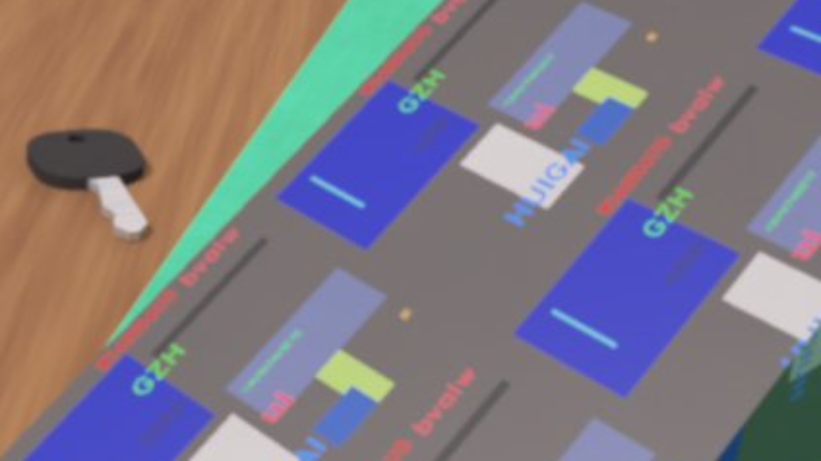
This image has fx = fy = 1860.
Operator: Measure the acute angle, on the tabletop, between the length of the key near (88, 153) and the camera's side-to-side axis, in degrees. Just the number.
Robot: 66
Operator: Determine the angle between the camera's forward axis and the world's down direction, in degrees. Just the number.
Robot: 63
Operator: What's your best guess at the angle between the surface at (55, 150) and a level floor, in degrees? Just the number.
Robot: 0
